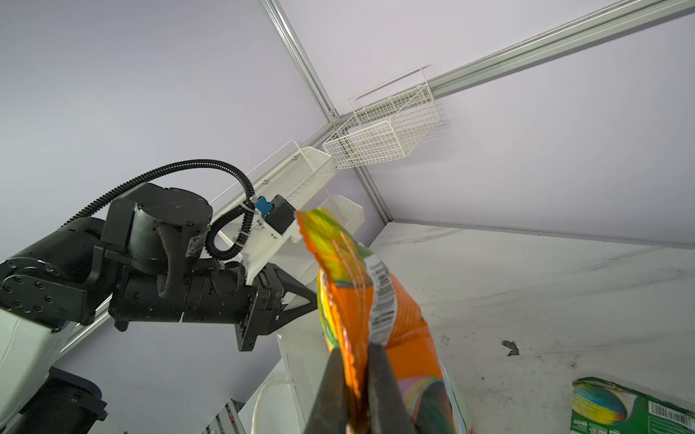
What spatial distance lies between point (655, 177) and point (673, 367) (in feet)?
0.903

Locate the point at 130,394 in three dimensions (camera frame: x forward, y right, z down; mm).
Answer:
(652, -498, 382)

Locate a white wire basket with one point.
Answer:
(383, 136)

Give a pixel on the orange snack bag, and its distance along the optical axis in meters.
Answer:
(375,306), 0.093 meters

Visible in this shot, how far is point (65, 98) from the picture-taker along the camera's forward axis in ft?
1.782

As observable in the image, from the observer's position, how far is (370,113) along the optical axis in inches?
29.15

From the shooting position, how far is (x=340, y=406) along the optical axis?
0.228ft

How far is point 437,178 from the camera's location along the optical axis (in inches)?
30.24

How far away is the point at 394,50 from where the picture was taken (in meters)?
0.603

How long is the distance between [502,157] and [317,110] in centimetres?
56.0

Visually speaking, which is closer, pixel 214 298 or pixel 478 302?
pixel 214 298

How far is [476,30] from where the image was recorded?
18.39 inches

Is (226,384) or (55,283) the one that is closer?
(55,283)

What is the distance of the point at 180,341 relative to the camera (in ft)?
2.306

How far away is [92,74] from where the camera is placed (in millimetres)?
562

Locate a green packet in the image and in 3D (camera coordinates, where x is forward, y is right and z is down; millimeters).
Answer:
[641, 417], at (321, 353, 225)

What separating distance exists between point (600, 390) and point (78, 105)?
3.292 feet

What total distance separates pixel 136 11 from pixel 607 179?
3.361 ft

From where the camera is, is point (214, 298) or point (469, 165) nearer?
point (214, 298)

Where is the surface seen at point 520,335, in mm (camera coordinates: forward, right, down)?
(491, 318, 202)
